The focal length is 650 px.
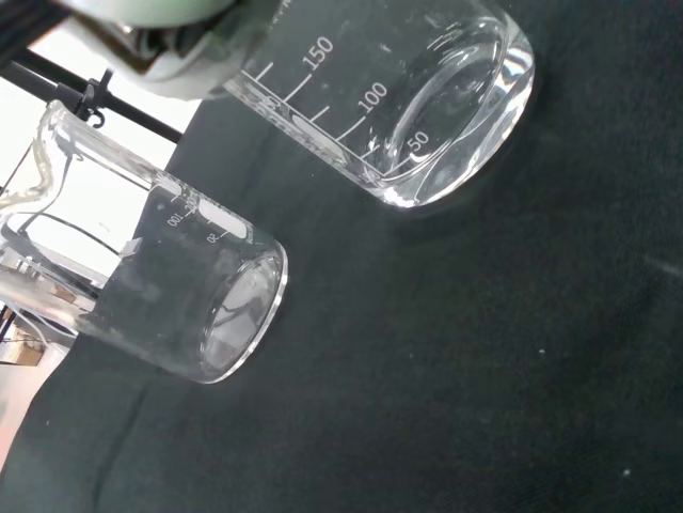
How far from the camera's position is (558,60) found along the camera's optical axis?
0.178 m

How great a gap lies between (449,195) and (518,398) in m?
0.073

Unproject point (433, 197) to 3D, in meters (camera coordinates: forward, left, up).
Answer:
(0.188, -0.026, 0.017)

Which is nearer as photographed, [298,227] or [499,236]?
[499,236]

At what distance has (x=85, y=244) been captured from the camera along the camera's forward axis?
0.210 metres

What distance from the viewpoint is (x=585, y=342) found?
0.406 ft

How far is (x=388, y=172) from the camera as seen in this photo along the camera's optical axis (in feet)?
0.604

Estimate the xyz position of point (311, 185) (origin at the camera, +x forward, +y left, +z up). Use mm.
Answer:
(277, 14, 31)

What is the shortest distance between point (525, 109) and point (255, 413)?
0.125 m

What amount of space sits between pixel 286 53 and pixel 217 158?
0.280 metres

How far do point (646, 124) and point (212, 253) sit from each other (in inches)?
5.82

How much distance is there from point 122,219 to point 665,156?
0.529 ft

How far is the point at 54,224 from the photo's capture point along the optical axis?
0.203m

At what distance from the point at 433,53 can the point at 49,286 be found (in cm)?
13.8

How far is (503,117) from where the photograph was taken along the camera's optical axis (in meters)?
0.175

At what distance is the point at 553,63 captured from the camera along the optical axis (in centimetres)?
17.9

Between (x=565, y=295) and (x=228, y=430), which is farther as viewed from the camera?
(x=228, y=430)

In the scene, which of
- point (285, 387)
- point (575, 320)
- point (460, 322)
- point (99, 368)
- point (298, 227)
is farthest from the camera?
point (99, 368)

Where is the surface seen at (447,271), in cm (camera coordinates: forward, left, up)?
(16.9, -2.7, -0.4)

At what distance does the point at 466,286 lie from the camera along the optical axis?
0.160 metres

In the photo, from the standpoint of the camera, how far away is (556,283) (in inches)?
5.39

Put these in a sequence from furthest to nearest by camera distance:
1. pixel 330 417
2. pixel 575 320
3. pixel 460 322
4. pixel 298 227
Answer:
pixel 298 227 → pixel 330 417 → pixel 460 322 → pixel 575 320

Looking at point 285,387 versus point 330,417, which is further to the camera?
point 285,387
